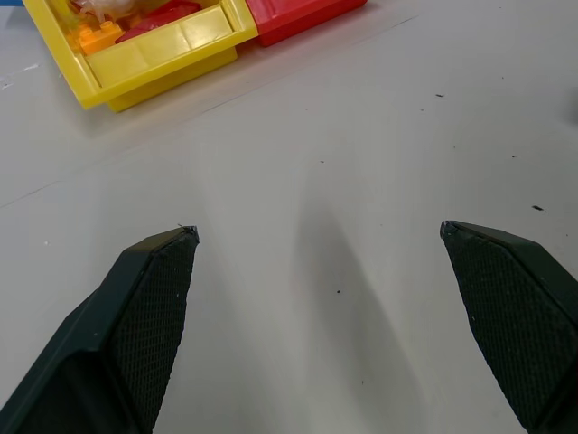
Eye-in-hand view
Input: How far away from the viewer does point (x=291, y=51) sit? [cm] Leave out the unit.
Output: 25.4
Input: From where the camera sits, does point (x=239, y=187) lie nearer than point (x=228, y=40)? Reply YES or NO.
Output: YES.
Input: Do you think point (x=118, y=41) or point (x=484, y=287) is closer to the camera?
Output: point (x=484, y=287)
